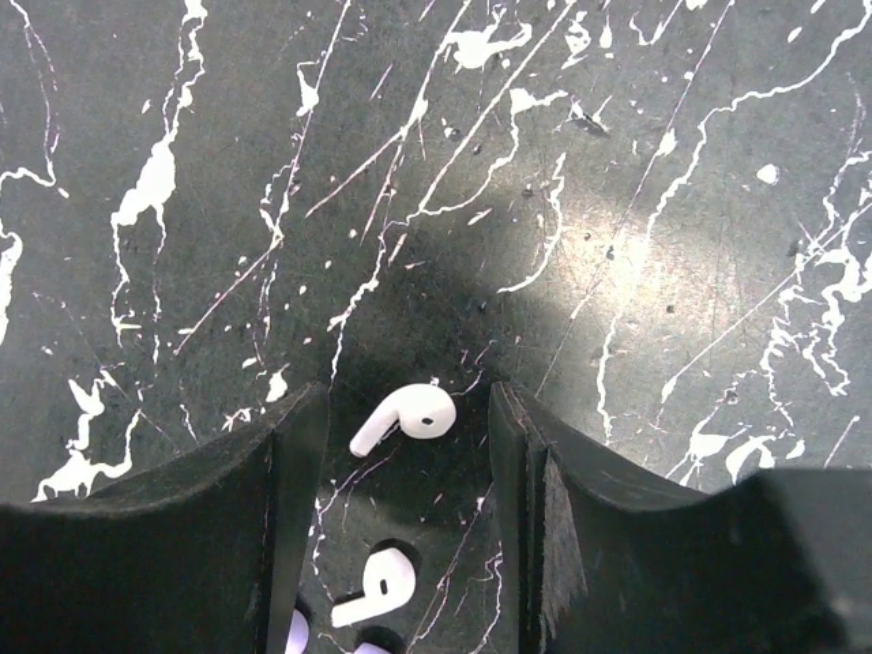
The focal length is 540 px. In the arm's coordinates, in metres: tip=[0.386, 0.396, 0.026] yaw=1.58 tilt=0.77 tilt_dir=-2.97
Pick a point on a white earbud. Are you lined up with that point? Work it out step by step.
White earbud: at (423, 408)
Where the gripper would land, going straight down: (407, 392)
Error right in the image ~ 0.005 m
Error up in the image ~ -0.003 m
Image right, in the arm's axes = (cos(yaw), sin(yaw)) = (cos(1.58), sin(1.58)) = (-0.009, 1.000)
Image up, in the arm's axes = (-sin(yaw), cos(yaw)) = (-1.000, -0.009)
Move = error right * image right + error up * image up = 0.005 * (-0.009, 1.000) + (-0.003) * (-1.000, -0.009) = (0.003, 0.005) m
Goal = tip + move = (0.386, 0.396) + (0.003, 0.005) = (0.389, 0.401) m
Length of the move = sqrt(0.003**2 + 0.005**2) = 0.006 m
Lined up (within 0.02 m)? 0.006 < 0.02, so yes
